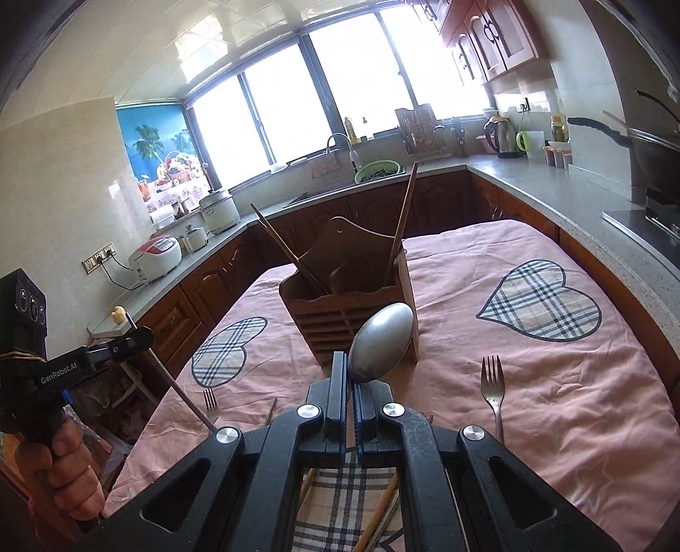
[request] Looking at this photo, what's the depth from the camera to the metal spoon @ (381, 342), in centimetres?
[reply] About 10 cm
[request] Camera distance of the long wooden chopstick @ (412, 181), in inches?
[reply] About 10 in
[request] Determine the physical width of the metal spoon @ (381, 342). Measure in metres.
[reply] About 0.02 m
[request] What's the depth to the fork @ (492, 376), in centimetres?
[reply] About 25 cm
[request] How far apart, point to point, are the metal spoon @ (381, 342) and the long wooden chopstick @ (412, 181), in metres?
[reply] About 0.23 m
